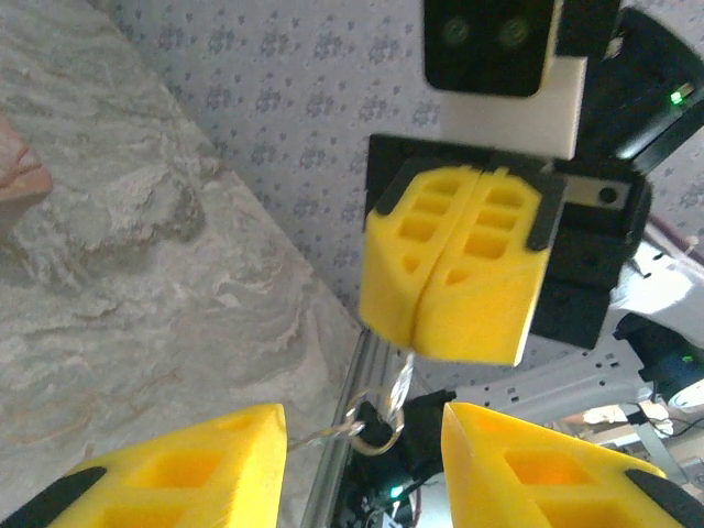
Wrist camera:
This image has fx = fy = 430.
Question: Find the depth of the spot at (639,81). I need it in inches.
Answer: approximately 7 in

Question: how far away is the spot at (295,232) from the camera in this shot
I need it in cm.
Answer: approximately 75 cm

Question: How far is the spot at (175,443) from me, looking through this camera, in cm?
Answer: approximately 7 cm

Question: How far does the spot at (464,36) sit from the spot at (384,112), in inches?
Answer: approximately 22 in

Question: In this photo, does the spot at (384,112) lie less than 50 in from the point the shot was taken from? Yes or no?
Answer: yes

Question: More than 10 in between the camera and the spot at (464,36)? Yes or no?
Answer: no

